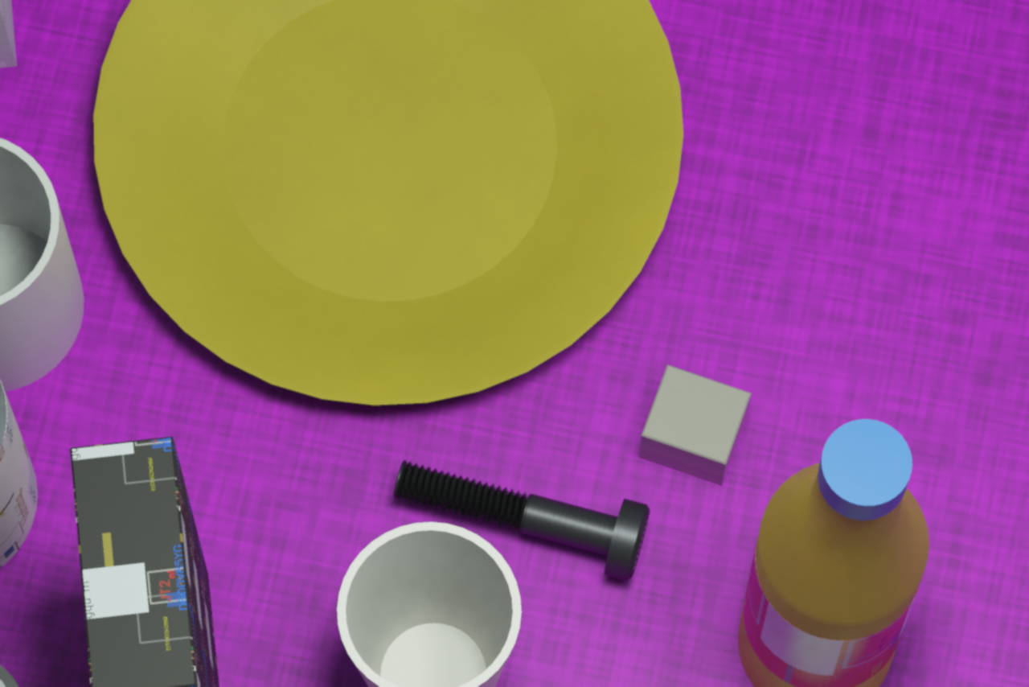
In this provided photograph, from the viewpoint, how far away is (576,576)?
1550 mm

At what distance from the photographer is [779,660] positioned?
1.476 meters

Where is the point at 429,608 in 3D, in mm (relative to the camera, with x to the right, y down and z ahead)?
(-32, 101, 1526)

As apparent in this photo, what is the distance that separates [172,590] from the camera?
136.5 centimetres

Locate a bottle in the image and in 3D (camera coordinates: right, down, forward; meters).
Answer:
(835, 565), at (0.110, 0.076, 1.377)

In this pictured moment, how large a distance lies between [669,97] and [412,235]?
0.379 ft

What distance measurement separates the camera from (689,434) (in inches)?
60.57

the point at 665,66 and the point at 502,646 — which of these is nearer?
the point at 502,646

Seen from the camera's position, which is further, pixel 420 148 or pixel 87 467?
pixel 420 148

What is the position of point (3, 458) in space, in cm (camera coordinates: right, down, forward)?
(-18.7, 4.2, 146.6)

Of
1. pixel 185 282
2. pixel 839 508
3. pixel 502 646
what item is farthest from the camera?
pixel 185 282

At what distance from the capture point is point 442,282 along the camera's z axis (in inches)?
62.41

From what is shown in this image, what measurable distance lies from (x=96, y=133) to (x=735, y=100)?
0.843ft

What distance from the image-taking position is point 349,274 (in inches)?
62.45

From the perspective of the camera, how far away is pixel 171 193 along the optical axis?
5.211 ft

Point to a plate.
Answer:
(387, 180)

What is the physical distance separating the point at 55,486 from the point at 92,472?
0.611 ft

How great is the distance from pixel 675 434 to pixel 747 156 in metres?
0.133

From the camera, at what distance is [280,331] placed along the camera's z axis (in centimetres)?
156.8
